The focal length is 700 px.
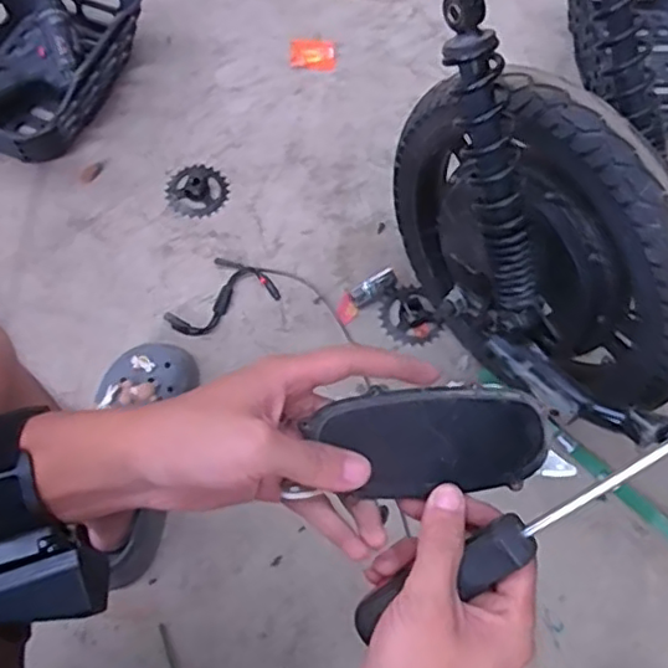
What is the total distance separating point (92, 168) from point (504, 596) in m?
0.866

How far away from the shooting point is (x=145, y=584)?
78.4 cm

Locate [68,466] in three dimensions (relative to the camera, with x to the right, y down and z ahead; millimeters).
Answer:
(-125, 62, 331)

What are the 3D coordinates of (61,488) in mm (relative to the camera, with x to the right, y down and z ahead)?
(-129, 73, 332)

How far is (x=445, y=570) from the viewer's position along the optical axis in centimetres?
33.4

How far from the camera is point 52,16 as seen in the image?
1.023 meters

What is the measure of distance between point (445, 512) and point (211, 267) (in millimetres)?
672

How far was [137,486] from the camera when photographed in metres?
0.339

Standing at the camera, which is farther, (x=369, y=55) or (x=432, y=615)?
(x=369, y=55)

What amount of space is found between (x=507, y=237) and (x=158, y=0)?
0.844m

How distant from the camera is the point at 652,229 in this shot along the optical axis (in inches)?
22.36

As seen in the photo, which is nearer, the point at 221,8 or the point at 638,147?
the point at 638,147

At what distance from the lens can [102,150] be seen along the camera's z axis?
101.9 cm

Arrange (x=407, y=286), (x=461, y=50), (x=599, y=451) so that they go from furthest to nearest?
1. (x=407, y=286)
2. (x=599, y=451)
3. (x=461, y=50)

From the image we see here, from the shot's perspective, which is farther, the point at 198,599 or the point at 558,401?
the point at 198,599

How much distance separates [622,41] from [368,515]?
0.513 metres

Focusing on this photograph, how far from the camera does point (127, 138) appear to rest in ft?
3.404

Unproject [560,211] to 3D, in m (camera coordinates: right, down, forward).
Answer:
(0.208, -0.112, 0.646)

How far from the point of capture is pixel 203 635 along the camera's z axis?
77.7 cm

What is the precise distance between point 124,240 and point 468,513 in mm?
738

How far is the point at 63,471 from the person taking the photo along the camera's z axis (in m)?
0.331

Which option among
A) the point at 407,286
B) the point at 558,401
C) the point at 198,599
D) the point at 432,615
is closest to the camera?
the point at 432,615

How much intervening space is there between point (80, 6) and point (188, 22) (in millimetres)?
165
